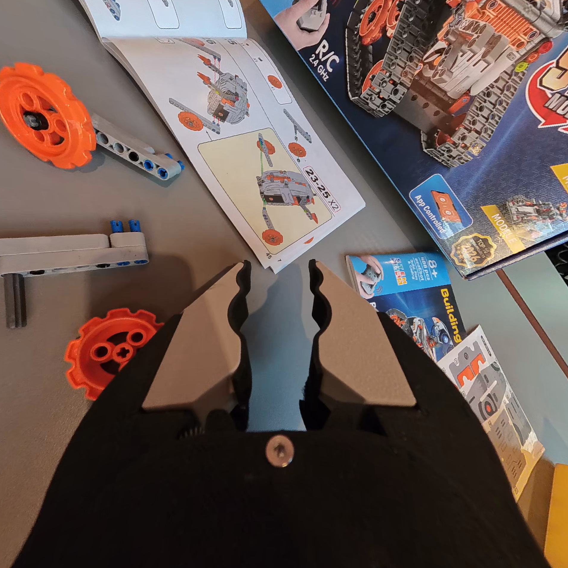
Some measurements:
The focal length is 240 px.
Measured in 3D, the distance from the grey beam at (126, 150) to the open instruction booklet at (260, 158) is 9 cm.
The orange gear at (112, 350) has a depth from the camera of 10 cm.
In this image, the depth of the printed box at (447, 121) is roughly 18 cm.
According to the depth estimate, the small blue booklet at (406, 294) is 21 cm from the camera.
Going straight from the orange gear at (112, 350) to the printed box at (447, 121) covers 26 cm.
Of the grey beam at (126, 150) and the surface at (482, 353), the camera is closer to the grey beam at (126, 150).
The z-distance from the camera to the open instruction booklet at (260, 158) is 18 cm.
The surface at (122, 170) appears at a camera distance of 14 cm.
